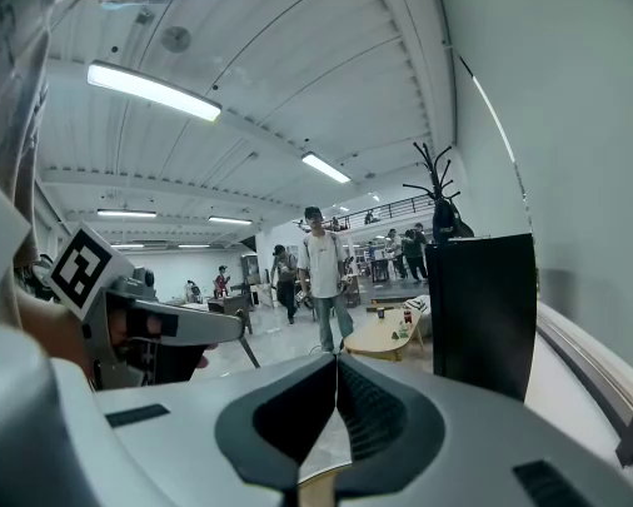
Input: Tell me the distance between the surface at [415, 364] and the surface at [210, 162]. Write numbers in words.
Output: three hundred forty-two centimetres
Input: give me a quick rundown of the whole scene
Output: Wide-angle view over a grey and black gripper in a large indoor workspace with a white ceiling. A person in a white T-shirt and dark cap stands near the middle, with several other people further back. To the right there's a small light wood table with items on it, a tall black panel and a coat rack against a pale wall.
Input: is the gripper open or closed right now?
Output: Closed, tips touching
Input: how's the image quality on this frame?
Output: Slightly soft, with strong fisheye distortion
